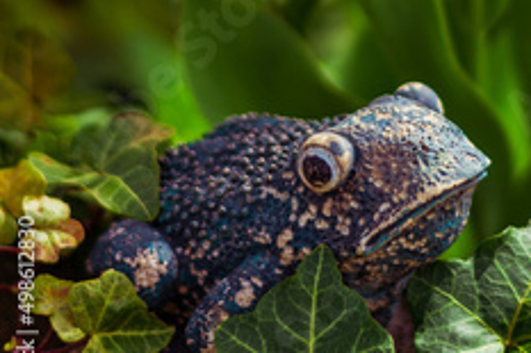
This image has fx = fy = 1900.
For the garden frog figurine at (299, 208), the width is 64 mm.
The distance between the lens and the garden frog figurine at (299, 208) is 514 mm.
